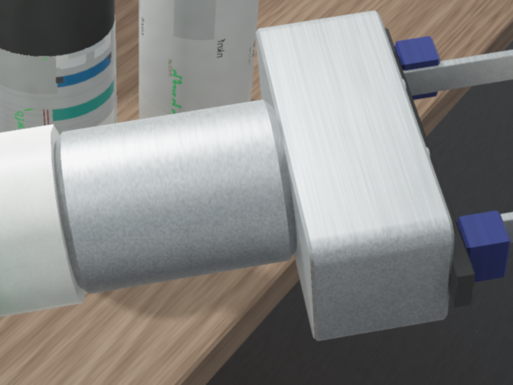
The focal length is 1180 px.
**Question:** How far apart are the spot at pixel (7, 208) and the spot at pixel (14, 54) in real space, point to point? Answer in a sentence.
**Answer:** In the real scene, the spot at pixel (7, 208) and the spot at pixel (14, 54) are separated by 0.255 metres, point to point.

**Question:** What is the distance between the spot at pixel (379, 107) and the spot at pixel (167, 87), measured point to point? Answer in a sentence.
**Answer:** The spot at pixel (167, 87) lies at a distance from the spot at pixel (379, 107) of about 0.371 metres.

**Question:** what depth is the spot at pixel (7, 208) at
Answer in a sentence.
**Answer:** The distance between the camera and the spot at pixel (7, 208) comes out to 0.385 metres.

**Question:** Of the spot at pixel (167, 87) and the spot at pixel (14, 54), is the latter farther from the camera? Answer yes or no.
**Answer:** no

**Question:** How big is the depth gap between the spot at pixel (71, 121) and the spot at pixel (379, 107)? Answer in a sentence.
**Answer:** Behind the spot at pixel (379, 107), at a greater camera distance, sits the spot at pixel (71, 121), by 0.251 metres.

**Question:** Would you say the spot at pixel (33, 52) sits under 1 metre away from the camera? Answer yes or no.
**Answer:** yes

**Question:** How far is the spot at pixel (161, 325) from the spot at pixel (33, 52)? Answer in a sentence.
**Answer:** From the spot at pixel (161, 325) to the spot at pixel (33, 52) it is 0.176 metres.

